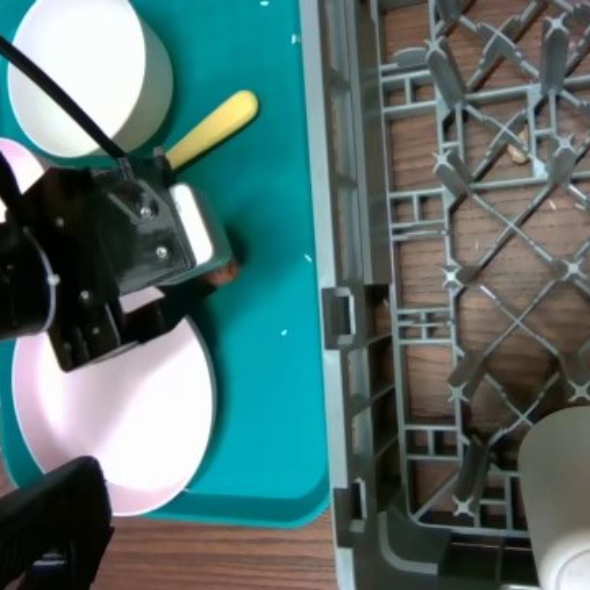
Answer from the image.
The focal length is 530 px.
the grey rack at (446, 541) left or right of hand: right
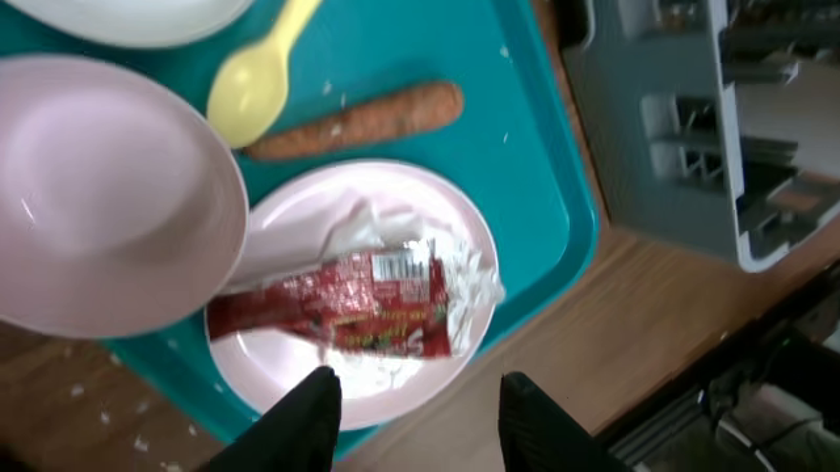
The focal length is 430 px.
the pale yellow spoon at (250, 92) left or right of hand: left
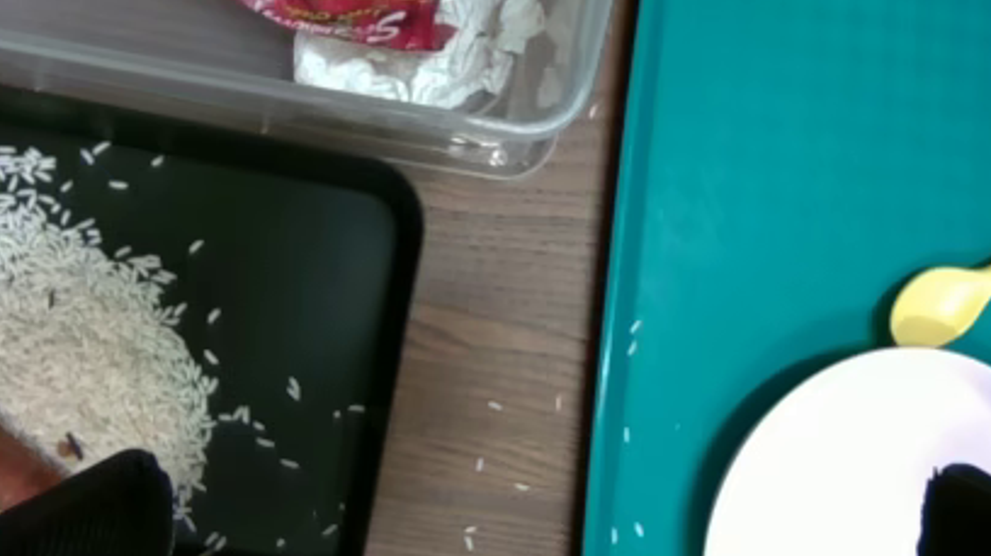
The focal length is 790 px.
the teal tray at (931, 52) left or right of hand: right
